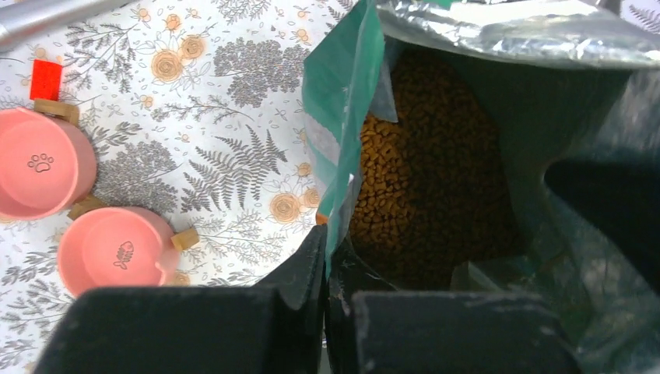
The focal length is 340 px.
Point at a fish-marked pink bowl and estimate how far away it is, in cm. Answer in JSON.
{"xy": [117, 252], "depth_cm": 41.9}
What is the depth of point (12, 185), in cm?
40.6
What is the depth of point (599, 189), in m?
0.105
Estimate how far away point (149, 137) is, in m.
0.435
